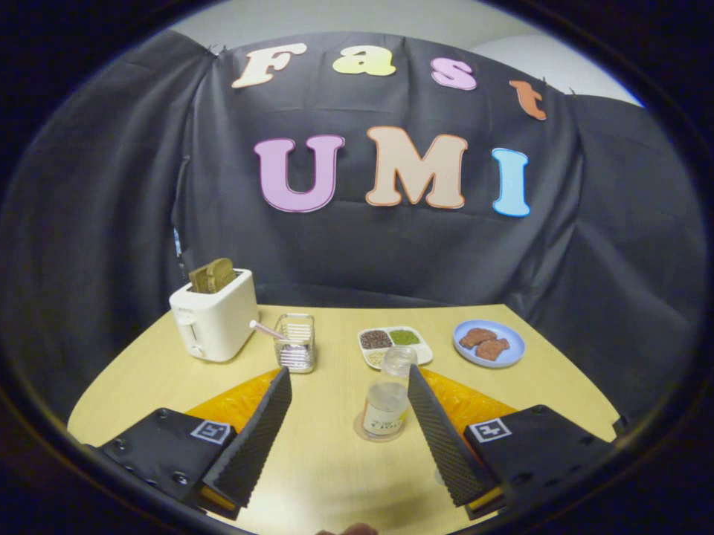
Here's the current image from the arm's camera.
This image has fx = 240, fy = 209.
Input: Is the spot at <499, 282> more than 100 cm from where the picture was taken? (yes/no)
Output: No.
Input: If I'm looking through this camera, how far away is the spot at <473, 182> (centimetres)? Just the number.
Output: 69.9
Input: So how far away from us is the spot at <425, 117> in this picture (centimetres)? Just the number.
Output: 63.2
